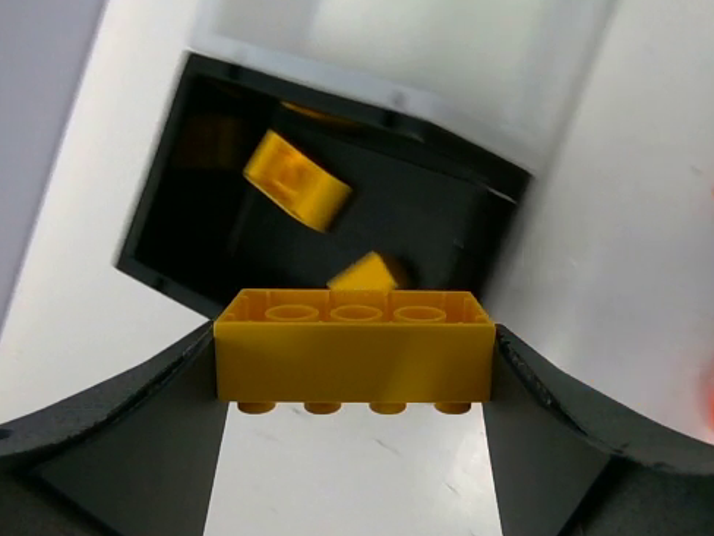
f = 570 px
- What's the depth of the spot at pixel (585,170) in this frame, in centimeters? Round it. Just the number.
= 29
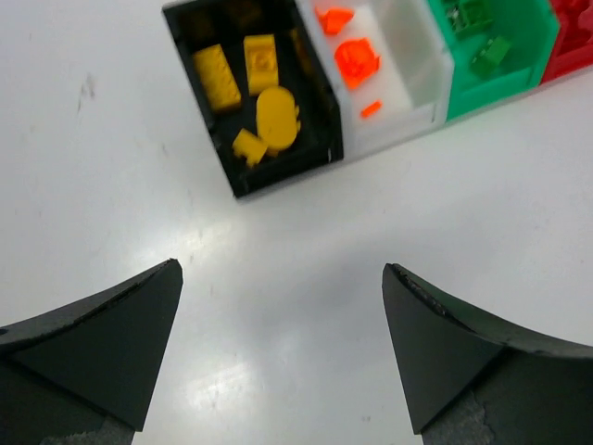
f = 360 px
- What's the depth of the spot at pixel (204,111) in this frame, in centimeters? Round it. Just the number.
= 32
